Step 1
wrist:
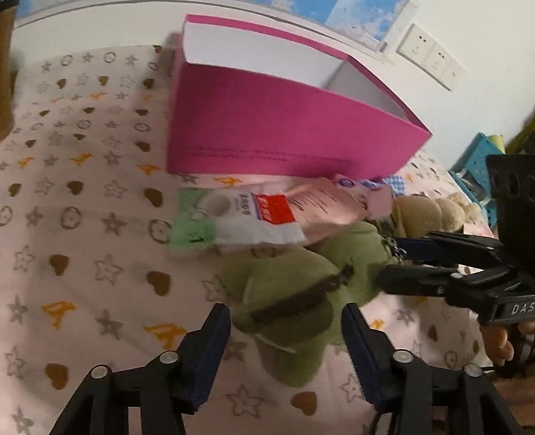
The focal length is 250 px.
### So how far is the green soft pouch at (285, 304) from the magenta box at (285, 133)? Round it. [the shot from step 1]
around 0.15 m

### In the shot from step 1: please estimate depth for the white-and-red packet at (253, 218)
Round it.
around 0.18 m

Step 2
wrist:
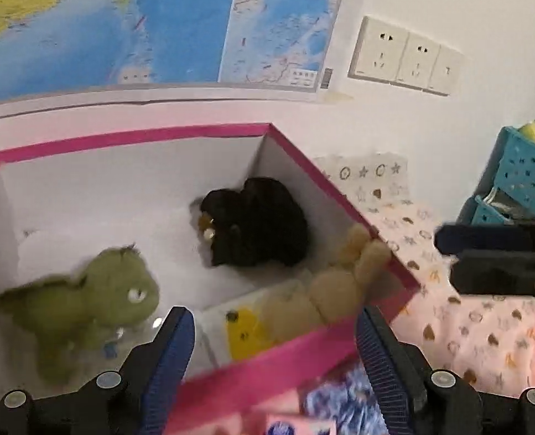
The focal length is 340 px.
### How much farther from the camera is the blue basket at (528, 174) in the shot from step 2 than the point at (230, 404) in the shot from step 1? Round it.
0.55 m

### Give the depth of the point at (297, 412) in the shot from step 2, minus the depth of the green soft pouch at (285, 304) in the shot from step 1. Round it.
0.12 m

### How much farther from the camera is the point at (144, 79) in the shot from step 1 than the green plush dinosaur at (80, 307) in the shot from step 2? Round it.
0.09 m

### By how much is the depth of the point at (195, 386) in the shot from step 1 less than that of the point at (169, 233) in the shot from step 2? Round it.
0.29 m

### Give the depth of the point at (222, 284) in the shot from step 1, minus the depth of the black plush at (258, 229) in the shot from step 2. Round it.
-0.16 m

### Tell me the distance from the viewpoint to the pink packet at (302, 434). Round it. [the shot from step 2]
around 0.20 m

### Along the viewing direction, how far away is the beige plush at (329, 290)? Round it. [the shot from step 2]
around 0.25 m

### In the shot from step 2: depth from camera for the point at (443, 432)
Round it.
around 0.05 m

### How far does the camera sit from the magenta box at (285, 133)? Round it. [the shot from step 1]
around 0.21 m

